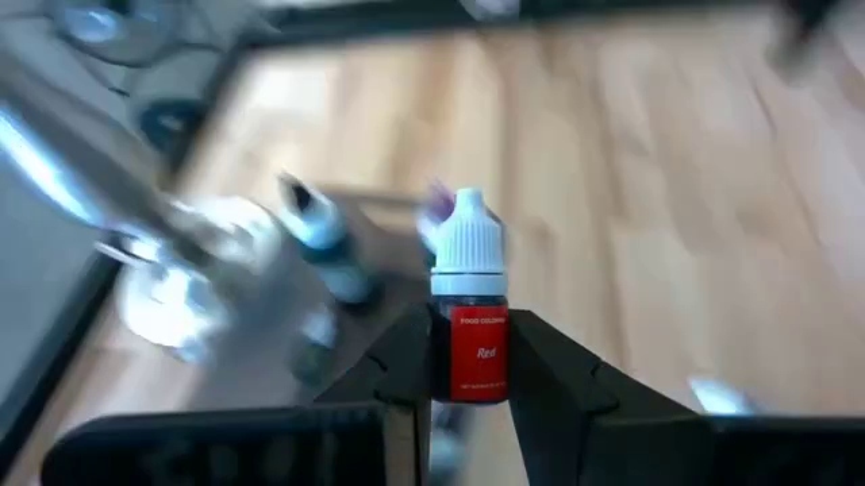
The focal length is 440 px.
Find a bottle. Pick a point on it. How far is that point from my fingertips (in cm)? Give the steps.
Where the fingertips would meet: pixel (477, 323), depth ≈ 11.0 cm
Bottle: pixel (469, 278), depth ≈ 9.3 cm
Ahead = object depth − fingertip depth = 9.3 − 11.0 = -1.7 cm
Right of the fingertips ≈ -0.3 cm
Down from the fingertips ≈ -1.2 cm
Total distance = √(ahead² + right² + down²) = √((-1.7)² + (-0.3)² + (-1.2)²) = 2.1 cm
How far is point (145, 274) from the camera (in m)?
0.341
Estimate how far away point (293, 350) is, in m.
0.324
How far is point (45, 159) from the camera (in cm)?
21.2
